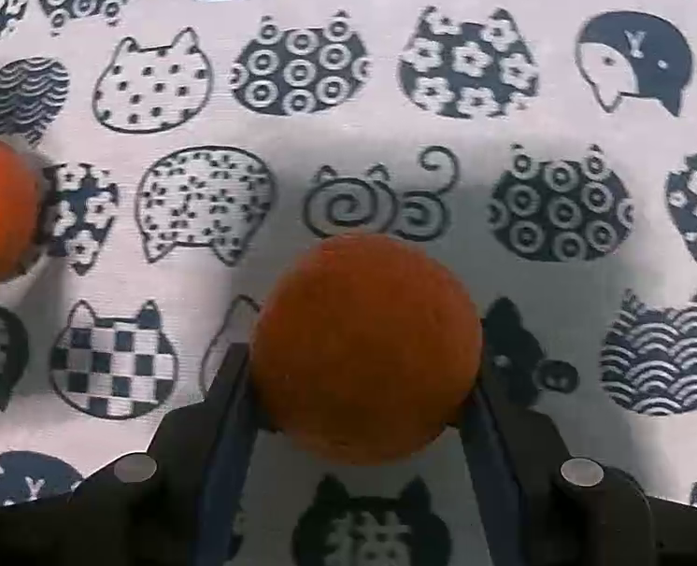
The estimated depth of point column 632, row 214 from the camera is 5.8 inches.
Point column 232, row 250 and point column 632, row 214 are 4.5 inches apart.
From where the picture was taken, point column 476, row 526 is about 5.3 inches away.
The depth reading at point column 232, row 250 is 6.3 inches.
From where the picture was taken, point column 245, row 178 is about 6.4 inches away.
